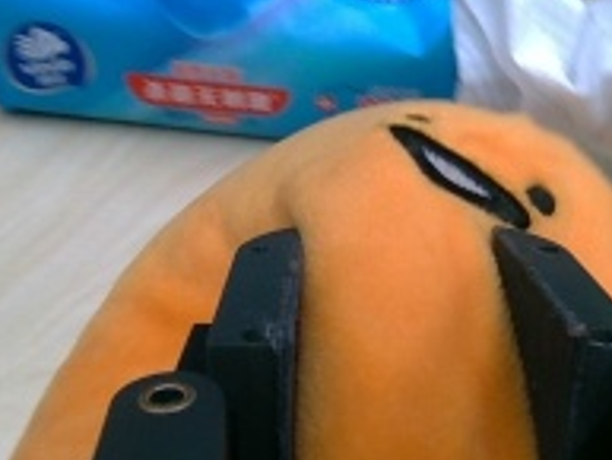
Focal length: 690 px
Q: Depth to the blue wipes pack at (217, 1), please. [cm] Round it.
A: around 24 cm
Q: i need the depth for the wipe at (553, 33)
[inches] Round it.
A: around 7 in
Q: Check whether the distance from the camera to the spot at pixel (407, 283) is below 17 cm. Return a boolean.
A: true
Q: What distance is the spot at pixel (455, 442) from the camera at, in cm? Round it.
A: around 8 cm
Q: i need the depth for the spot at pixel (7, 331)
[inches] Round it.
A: around 8 in
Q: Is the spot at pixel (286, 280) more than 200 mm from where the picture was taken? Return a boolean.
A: false
